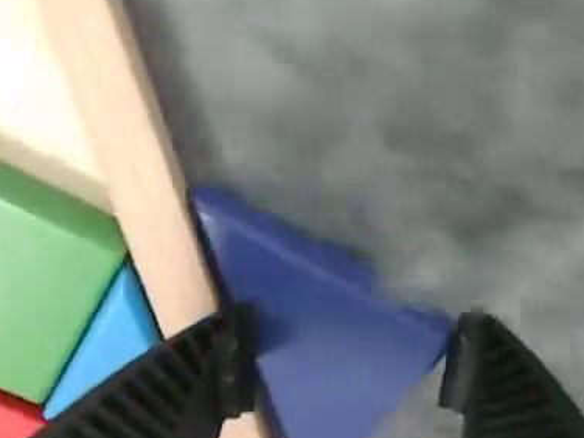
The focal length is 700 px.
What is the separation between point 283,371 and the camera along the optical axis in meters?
0.14

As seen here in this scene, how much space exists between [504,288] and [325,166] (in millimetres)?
41

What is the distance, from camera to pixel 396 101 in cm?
11.7

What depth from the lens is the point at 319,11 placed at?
0.11 meters

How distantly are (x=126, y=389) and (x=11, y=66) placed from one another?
0.06 metres

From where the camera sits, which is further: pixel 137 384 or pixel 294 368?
pixel 294 368

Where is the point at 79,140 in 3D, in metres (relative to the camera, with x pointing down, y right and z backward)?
(-0.014, -0.038, -0.124)

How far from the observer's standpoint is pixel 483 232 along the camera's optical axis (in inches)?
5.02

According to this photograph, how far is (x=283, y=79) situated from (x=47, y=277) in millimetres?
55

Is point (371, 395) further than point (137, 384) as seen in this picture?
Yes

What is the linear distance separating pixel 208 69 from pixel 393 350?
0.203 ft

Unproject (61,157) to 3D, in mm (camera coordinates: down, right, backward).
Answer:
(-11, -41, -125)

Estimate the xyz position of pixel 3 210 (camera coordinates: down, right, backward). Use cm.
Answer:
(-0.1, -5.0, -12.0)

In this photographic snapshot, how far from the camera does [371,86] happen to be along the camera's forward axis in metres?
0.12

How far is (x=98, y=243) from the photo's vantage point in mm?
124

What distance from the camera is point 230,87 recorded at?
0.12 metres

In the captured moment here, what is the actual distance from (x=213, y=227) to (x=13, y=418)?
0.06 m

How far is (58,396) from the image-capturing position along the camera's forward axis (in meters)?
0.14

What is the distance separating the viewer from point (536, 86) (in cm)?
11.6
